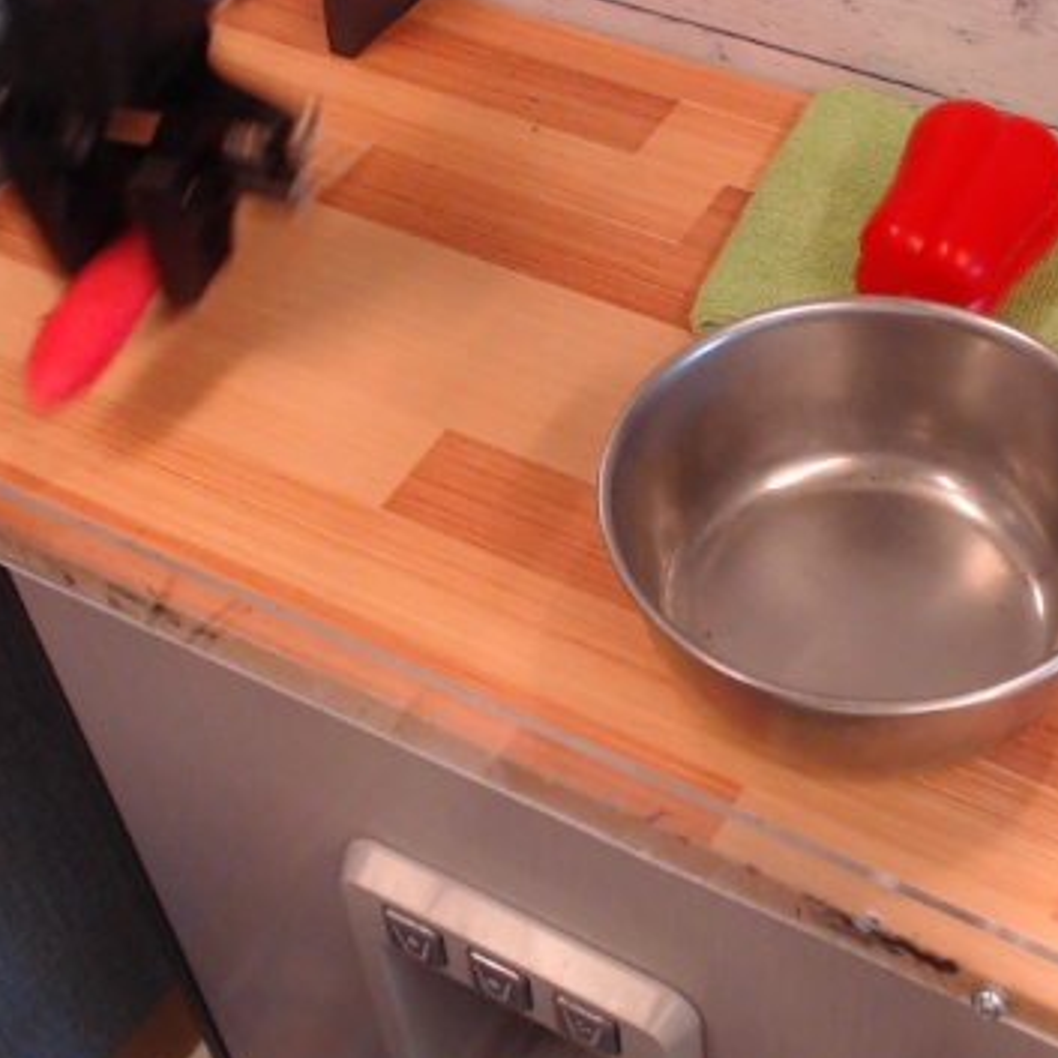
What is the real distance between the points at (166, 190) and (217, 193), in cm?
1.7
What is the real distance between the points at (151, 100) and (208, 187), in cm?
2.9
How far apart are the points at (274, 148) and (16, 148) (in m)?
0.07
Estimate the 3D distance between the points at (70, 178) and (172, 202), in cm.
3.8
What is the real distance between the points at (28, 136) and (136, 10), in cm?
5.1
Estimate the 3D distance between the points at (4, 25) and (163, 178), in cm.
6.1
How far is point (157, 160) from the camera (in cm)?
45.5
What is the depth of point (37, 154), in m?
0.46
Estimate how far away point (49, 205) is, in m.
0.48
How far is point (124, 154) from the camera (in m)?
0.47
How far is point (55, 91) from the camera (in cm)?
44.9
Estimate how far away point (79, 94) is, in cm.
44.7
